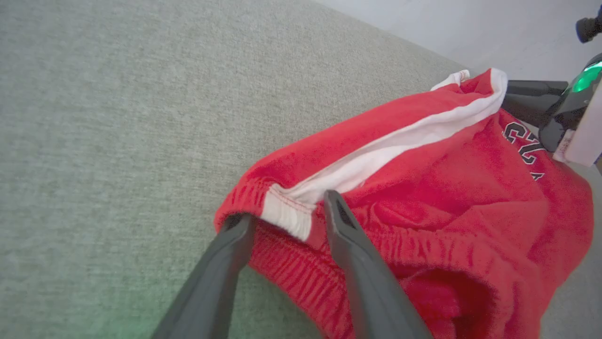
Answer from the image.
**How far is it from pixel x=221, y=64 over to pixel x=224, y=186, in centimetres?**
around 8.0 centimetres

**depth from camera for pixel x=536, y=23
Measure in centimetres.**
around 37.6 centimetres

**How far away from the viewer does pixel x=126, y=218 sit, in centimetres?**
around 8.8 centimetres

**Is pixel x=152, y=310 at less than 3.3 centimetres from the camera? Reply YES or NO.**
NO

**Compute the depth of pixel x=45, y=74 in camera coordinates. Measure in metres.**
around 0.098 metres

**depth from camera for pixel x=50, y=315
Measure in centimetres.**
around 7.0 centimetres

